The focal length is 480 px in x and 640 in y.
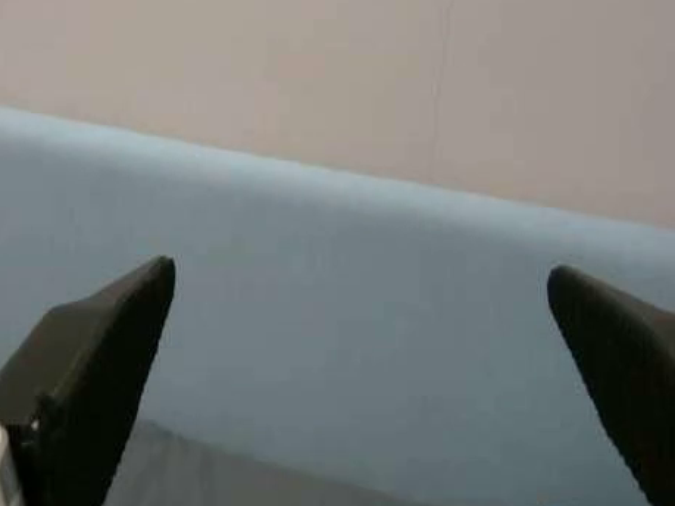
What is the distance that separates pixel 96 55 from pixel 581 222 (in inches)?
35.19

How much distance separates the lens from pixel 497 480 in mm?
772

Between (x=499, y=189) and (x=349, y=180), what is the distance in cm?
27.5

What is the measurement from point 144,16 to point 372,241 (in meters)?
0.537

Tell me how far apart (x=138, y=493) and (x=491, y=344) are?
0.540m

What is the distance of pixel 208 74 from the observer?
0.894m

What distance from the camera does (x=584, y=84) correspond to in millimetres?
818

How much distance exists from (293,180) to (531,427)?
1.576 ft

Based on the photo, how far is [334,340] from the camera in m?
0.782

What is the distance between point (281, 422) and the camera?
2.637ft

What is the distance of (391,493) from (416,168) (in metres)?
0.425

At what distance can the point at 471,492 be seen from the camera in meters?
0.778

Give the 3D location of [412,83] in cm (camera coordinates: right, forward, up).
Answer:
(13.1, 85.3, 22.2)

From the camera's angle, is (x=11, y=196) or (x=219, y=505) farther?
(x=11, y=196)

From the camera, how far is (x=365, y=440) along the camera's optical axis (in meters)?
0.791

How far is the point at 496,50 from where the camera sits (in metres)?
0.828

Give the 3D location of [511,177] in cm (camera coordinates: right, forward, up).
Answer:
(30.4, 85.5, 9.9)

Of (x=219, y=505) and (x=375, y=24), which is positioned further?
(x=375, y=24)

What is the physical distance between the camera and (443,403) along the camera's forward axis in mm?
771

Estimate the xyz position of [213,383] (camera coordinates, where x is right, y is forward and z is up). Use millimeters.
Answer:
(-212, 811, -167)
